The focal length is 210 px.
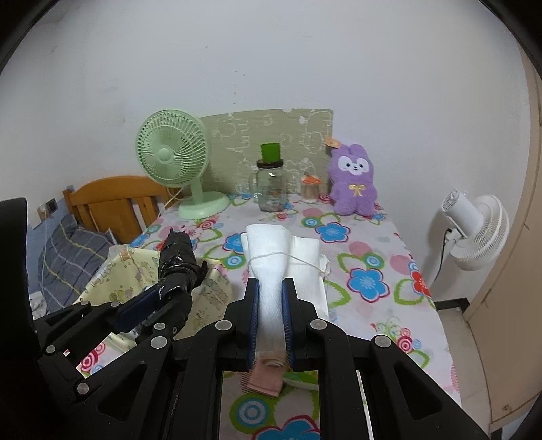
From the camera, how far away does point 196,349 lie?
0.209ft

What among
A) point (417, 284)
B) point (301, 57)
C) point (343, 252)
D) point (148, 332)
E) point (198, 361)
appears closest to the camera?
point (198, 361)

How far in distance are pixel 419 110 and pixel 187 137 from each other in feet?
2.316

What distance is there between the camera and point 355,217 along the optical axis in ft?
1.761

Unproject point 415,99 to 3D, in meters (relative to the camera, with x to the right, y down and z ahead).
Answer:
(0.470, -0.428, 0.444)

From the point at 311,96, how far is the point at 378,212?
0.400 m

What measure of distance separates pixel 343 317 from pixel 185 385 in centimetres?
28.6

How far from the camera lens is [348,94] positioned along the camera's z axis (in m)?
0.496

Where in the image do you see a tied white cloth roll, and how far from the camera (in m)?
(271, 257), 0.129 m

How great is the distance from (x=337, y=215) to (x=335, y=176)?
0.365ft

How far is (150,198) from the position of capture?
0.764m

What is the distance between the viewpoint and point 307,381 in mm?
189

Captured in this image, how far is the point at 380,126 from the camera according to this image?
52.7cm

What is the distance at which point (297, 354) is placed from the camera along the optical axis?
68mm

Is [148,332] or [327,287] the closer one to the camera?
[148,332]

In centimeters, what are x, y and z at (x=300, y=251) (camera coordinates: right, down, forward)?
(2.2, 1.4, 15.1)

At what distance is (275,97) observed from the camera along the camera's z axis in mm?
540
